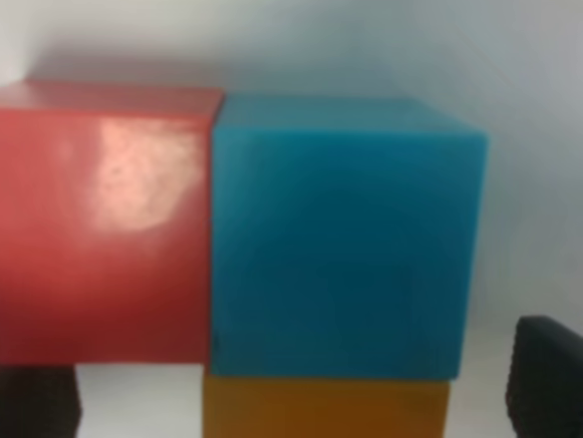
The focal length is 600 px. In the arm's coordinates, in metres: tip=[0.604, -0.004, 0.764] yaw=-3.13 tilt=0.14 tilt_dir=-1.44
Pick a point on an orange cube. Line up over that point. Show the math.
Orange cube: pixel (324, 409)
Spot straight below the gripper: (285, 356)
Error right in the picture ≈ 0.007 m
Error up in the picture ≈ -0.002 m
Picture right, in the arm's axes = (cos(yaw), sin(yaw)) = (cos(-3.13), sin(-3.13)) = (-1.000, -0.012)
Picture up, in the arm's axes = (-sin(yaw), cos(yaw)) = (0.012, -1.000)
Move = error right * picture right + error up * picture up = 0.007 * (-1.000, -0.012) + (-0.002) * (0.012, -1.000) = (-0.007, 0.002) m
Goal = tip + move = (0.604, -0.004) + (-0.007, 0.002) = (0.597, -0.002) m
Distance to move = sqrt((-0.007)^2 + 0.002^2) = 0.007 m
Lined up before the move (within 0.02 m)? 0.007 < 0.02, so yes
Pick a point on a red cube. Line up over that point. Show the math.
Red cube: pixel (80, 222)
Spot straight below the gripper: (285, 356)
Error right in the picture ≈ -0.033 m
Error up in the picture ≈ 0.033 m
Picture right, in the arm's axes = (cos(yaw), sin(yaw)) = (cos(-3.13), sin(-3.13)) = (-1.000, -0.012)
Picture up, in the arm's axes = (-sin(yaw), cos(yaw)) = (0.012, -1.000)
Move = error right * picture right + error up * picture up = -0.033 * (-1.000, -0.012) + 0.033 * (0.012, -1.000) = (0.033, -0.033) m
Goal = tip + move = (0.604, -0.004) + (0.033, -0.033) = (0.637, -0.037) m
Distance to move = sqrt(0.033^2 + (-0.033)^2) = 0.047 m
Lined up before the move (within 0.02 m)? 0.047 >= 0.02, so no
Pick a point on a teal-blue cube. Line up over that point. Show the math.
Teal-blue cube: pixel (339, 239)
Spot straight below the gripper: (285, 356)
Error right in the picture ≈ 0.008 m
Error up in the picture ≈ 0.030 m
Picture right, in the arm's axes = (cos(yaw), sin(yaw)) = (cos(-3.13), sin(-3.13)) = (-1.000, -0.012)
Picture up, in the arm's axes = (-sin(yaw), cos(yaw)) = (0.012, -1.000)
Move = error right * picture right + error up * picture up = 0.008 * (-1.000, -0.012) + 0.030 * (0.012, -1.000) = (-0.008, -0.030) m
Goal = tip + move = (0.604, -0.004) + (-0.008, -0.030) = (0.596, -0.034) m
Distance to move = sqrt((-0.008)^2 + (-0.030)^2) = 0.031 m
Lined up before the move (within 0.02 m)? 0.031 >= 0.02, so no
